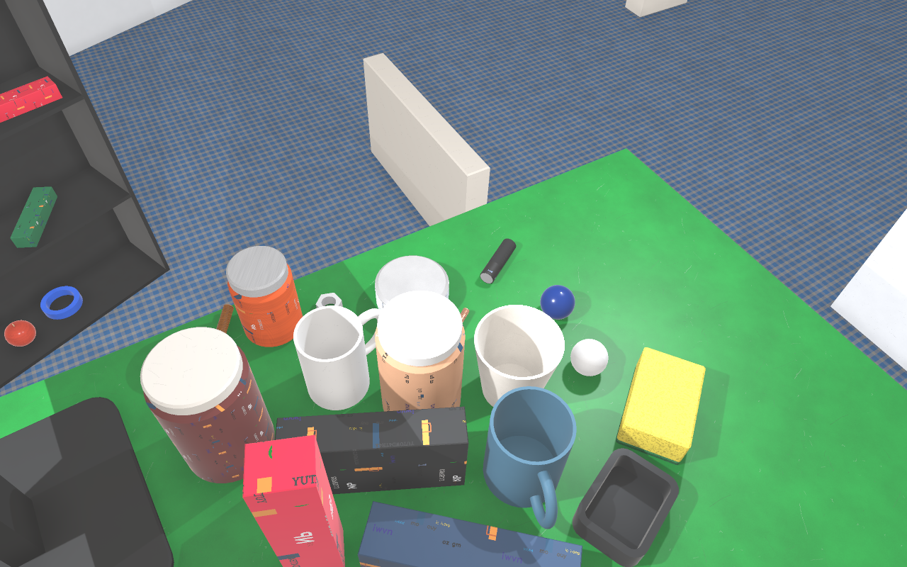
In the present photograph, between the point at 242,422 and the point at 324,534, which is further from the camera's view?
the point at 242,422

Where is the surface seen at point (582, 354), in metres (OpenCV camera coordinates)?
(0.135, 0.074, 0.685)

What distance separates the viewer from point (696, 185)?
91.93 inches

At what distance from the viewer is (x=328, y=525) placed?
48.2cm

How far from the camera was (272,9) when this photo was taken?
3035 mm

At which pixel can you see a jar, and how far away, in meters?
[420, 352], 0.553 meters

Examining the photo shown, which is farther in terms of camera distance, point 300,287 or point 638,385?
point 300,287

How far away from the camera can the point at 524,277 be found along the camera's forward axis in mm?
796

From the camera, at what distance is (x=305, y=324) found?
64.0 centimetres

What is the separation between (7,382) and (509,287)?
1.609 meters

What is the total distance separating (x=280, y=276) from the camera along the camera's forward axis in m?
0.653

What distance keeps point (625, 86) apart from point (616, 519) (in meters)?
2.424

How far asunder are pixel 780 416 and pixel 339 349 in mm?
473

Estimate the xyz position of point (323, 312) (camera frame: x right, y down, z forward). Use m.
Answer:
(-0.129, 0.029, 0.646)

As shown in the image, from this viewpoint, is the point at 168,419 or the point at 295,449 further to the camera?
the point at 168,419

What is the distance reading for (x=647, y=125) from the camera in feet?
8.366

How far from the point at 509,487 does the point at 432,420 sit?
0.096 metres

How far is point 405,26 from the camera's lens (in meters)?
2.972
